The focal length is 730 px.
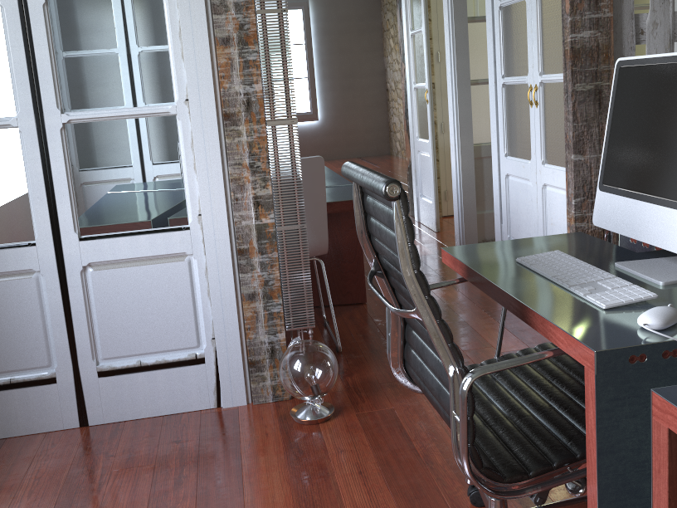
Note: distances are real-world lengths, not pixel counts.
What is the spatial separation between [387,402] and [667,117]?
5.36ft

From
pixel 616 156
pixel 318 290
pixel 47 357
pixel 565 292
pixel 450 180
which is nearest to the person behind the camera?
pixel 565 292

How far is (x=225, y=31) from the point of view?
2611 millimetres

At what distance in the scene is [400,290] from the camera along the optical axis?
1.71 meters

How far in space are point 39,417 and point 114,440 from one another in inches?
13.1

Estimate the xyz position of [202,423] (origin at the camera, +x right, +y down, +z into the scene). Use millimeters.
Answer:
(-511, 633, 2798)

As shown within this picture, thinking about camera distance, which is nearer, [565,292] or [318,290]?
[565,292]

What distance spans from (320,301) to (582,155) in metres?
1.58

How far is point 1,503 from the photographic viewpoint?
2360mm

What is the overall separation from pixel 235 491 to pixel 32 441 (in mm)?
935

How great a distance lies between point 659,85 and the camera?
1.60 meters

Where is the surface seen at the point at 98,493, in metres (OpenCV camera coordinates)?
(-0.76, 0.75, 2.37)

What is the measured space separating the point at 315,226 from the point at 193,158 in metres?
0.73

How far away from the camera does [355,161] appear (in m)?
11.9

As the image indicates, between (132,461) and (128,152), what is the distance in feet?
3.56

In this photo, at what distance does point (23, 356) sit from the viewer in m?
2.77

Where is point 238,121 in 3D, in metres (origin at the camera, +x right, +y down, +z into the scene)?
(-0.37, -0.49, 2.69)

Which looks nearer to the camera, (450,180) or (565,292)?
(565,292)

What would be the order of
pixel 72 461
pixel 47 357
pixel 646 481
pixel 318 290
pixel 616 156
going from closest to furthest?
pixel 646 481 → pixel 616 156 → pixel 72 461 → pixel 47 357 → pixel 318 290

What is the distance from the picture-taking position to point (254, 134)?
2705mm

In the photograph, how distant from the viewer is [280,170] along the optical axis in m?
2.72

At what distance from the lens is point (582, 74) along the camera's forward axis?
9.07ft

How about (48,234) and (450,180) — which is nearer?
(48,234)
